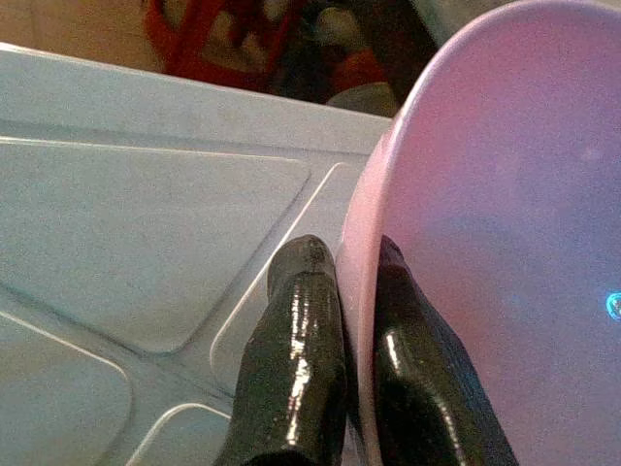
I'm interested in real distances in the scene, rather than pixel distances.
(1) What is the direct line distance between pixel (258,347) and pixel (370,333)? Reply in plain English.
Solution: As the crow flies, pixel (258,347) to pixel (370,333) is 1.8 centimeters.
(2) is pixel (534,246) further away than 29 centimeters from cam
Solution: no
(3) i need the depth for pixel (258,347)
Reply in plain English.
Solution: As far as I can tell, pixel (258,347) is 6.2 centimeters from the camera.
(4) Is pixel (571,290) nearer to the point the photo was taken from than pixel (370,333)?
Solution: no
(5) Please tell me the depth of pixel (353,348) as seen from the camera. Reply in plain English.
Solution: Seen from the camera, pixel (353,348) lies at a depth of 6.4 centimeters.
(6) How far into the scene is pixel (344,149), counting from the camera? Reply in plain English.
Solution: Seen from the camera, pixel (344,149) lies at a depth of 16.7 centimeters.
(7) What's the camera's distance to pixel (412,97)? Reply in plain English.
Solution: Looking through the camera, pixel (412,97) is about 6.9 centimeters away.
